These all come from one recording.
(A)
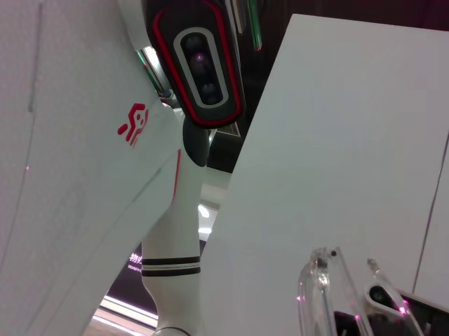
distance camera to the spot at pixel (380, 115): 0.816m.
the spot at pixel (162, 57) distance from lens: 0.260m.
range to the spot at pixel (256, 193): 0.819m.
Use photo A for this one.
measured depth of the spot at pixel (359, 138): 0.808m.
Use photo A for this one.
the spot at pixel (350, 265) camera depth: 0.728m.
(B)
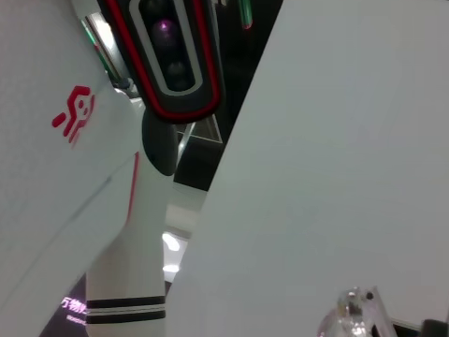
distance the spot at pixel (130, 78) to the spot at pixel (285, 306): 0.520m.
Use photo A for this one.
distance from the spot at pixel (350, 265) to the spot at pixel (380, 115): 0.293m.
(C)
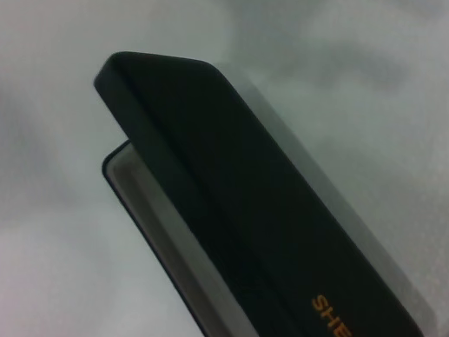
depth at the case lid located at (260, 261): 0.179m.
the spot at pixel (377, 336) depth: 0.187m.
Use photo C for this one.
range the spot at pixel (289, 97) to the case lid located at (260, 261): 0.111m.
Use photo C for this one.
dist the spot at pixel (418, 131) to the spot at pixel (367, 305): 0.091m.
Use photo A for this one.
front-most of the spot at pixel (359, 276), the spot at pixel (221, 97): The spot at pixel (221, 97).
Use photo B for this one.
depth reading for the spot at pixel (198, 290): 0.793m.
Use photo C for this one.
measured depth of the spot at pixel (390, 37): 0.255m.
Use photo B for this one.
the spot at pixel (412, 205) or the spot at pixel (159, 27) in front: The spot at pixel (159, 27).
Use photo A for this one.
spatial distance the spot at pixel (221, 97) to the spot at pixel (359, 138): 0.558m.
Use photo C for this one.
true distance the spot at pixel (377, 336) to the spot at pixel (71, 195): 0.182m.
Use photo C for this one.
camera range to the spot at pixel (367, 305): 0.196m.
